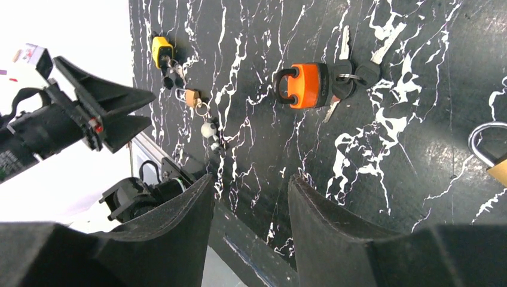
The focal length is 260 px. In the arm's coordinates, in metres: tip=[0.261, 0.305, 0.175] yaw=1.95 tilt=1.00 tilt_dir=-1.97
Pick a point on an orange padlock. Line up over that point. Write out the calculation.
Orange padlock: pixel (304, 85)
Going straight down, the gripper lands at: (363, 137)
Error right in the image ≈ -0.043 m
Error up in the image ≈ 0.049 m
Image right, in the arm's axes = (cos(yaw), sin(yaw)) = (cos(1.95), sin(1.95)) = (-0.370, 0.929)
Image up, in the arm's axes = (-sin(yaw), cos(yaw)) = (-0.929, -0.370)
Move = error right * image right + error up * image up = -0.043 * (-0.370, 0.929) + 0.049 * (-0.929, -0.370) = (-0.030, -0.058) m
Goal = tip + move = (0.261, 0.305) + (-0.030, -0.058) = (0.231, 0.247) m
Length of the move = sqrt((-0.030)^2 + (-0.058)^2) = 0.065 m
Lined up to begin with (within 0.02 m)? 0.065 >= 0.02, so no
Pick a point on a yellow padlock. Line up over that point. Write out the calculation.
Yellow padlock: pixel (161, 48)
Going straight down, the gripper lands at: (363, 137)
Error right in the image ≈ -0.359 m
Error up in the image ≈ 0.111 m
Image right, in the arm's axes = (cos(yaw), sin(yaw)) = (cos(1.95), sin(1.95)) = (-0.370, 0.929)
Image up, in the arm's axes = (-sin(yaw), cos(yaw)) = (-0.929, -0.370)
Move = error right * image right + error up * image up = -0.359 * (-0.370, 0.929) + 0.111 * (-0.929, -0.370) = (0.030, -0.375) m
Goal = tip + move = (0.261, 0.305) + (0.030, -0.375) = (0.291, -0.070) m
Length of the move = sqrt(0.030^2 + (-0.375)^2) = 0.376 m
Lined up to begin with (within 0.02 m)? 0.376 >= 0.02, so no
